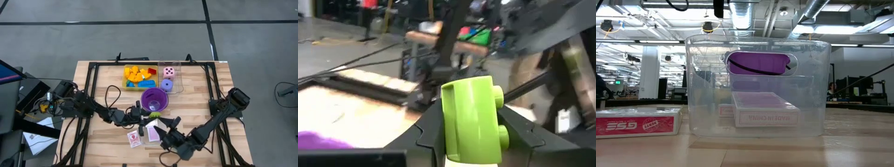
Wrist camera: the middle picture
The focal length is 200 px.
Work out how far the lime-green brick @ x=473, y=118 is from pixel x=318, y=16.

about 19 ft

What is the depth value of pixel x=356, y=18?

about 15 ft

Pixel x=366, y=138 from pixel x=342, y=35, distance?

about 15 ft

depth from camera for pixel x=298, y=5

about 14 ft

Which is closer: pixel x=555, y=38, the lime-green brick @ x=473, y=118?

the lime-green brick @ x=473, y=118

